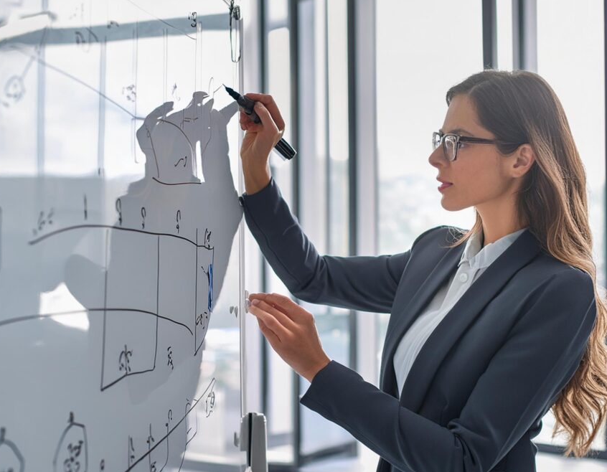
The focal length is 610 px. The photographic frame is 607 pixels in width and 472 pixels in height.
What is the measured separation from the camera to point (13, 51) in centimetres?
46

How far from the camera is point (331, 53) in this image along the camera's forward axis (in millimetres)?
3177

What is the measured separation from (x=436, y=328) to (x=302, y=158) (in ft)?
7.25

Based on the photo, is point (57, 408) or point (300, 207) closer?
point (57, 408)

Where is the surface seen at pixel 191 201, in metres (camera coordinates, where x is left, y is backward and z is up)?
(0.16, -0.87, 0.05)

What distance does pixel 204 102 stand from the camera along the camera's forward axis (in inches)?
37.1

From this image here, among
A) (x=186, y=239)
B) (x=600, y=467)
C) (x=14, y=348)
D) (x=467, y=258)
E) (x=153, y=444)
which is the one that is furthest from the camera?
(x=600, y=467)

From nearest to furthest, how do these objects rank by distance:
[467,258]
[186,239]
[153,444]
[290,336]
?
[153,444] < [186,239] < [290,336] < [467,258]

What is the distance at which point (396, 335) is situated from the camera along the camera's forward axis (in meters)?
1.21

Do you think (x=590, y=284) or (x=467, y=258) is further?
(x=467, y=258)

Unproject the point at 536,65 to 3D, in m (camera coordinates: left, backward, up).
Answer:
(-1.18, -3.13, 0.86)

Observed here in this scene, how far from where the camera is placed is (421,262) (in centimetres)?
132

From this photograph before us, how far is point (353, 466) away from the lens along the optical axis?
3.07 meters

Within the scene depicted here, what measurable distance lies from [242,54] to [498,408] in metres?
0.83

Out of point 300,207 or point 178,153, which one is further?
point 300,207

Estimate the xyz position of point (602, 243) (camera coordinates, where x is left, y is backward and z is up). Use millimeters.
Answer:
(-1456, -2999, -37)

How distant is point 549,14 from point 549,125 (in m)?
2.27

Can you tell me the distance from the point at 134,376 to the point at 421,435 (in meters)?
0.49

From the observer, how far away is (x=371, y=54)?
316 centimetres

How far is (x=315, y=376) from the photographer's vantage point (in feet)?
3.28

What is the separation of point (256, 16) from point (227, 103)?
90.7 inches

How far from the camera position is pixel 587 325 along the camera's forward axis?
1005 mm

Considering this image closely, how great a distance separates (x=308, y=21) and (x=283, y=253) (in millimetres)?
2230
